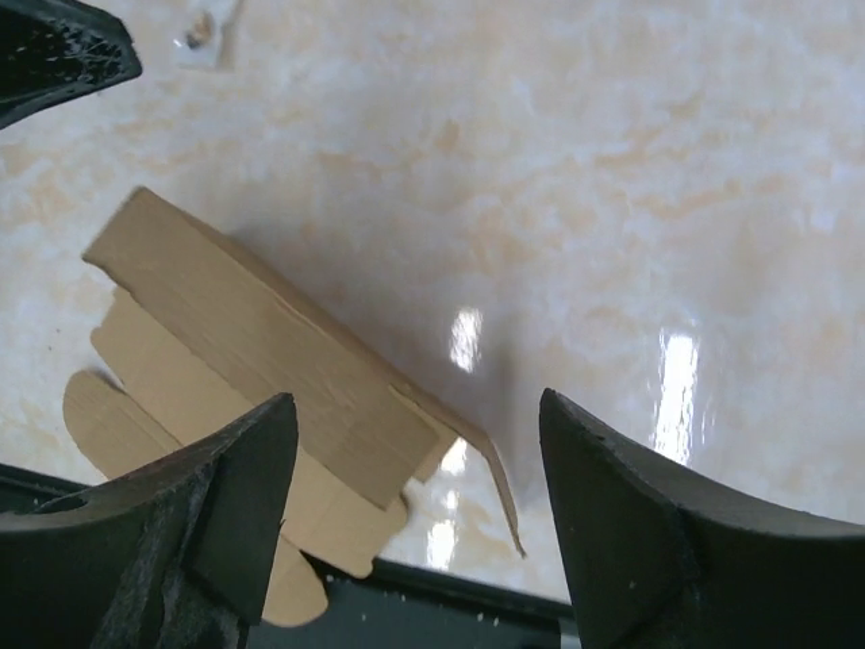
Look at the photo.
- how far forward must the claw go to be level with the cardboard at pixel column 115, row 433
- 109 millimeters along the approach axis.
